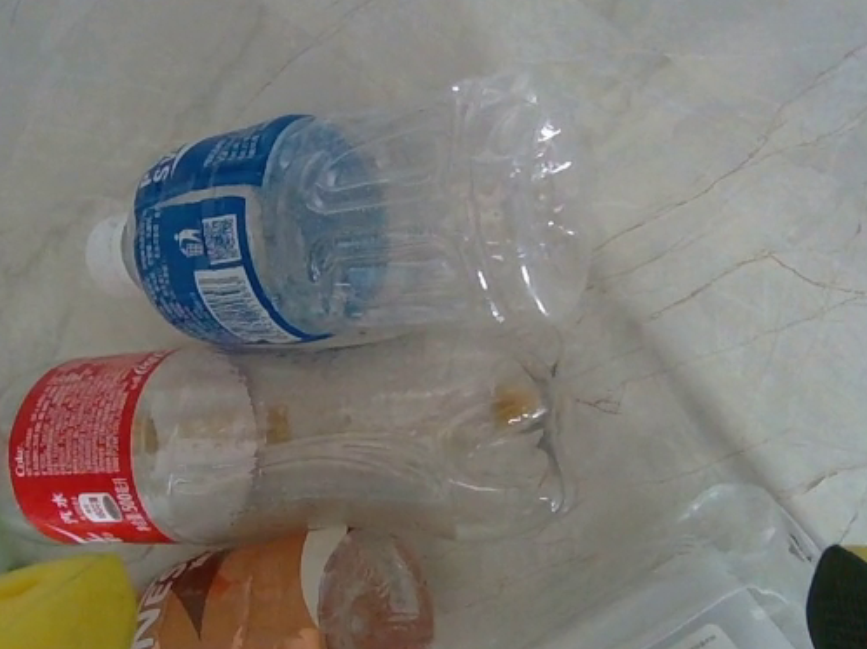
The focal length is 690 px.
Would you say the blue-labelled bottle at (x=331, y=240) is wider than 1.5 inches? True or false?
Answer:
True.
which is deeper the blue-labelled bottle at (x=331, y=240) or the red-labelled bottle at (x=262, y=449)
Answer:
The red-labelled bottle.
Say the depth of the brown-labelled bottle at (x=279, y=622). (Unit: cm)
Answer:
18.2 centimeters.
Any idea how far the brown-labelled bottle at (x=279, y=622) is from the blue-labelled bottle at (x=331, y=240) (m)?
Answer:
0.103 meters.
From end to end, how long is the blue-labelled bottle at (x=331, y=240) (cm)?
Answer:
13.2 centimeters.
